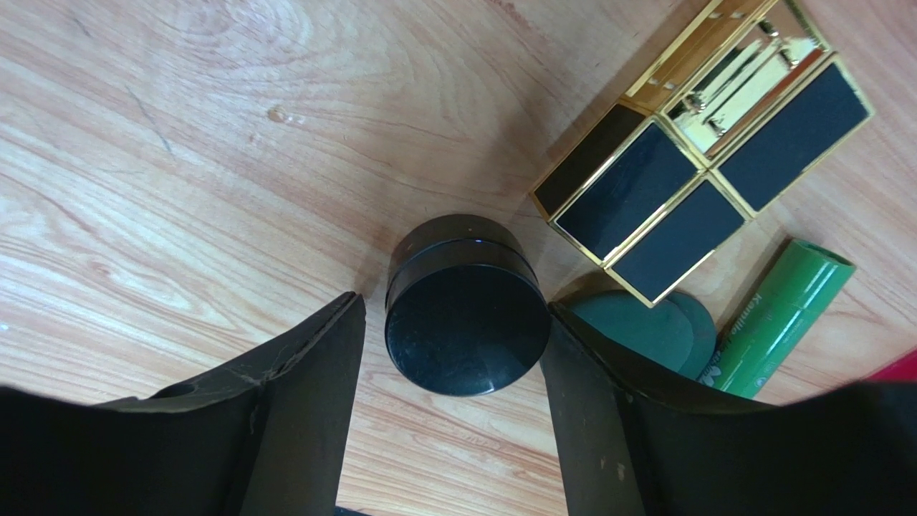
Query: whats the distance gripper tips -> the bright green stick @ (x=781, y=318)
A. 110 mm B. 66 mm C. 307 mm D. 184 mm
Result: A.
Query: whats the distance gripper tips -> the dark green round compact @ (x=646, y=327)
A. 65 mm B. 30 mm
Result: A.
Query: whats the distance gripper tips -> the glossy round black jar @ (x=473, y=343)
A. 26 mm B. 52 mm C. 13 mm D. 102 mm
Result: A.
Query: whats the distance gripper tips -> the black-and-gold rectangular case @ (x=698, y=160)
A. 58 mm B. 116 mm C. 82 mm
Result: C.
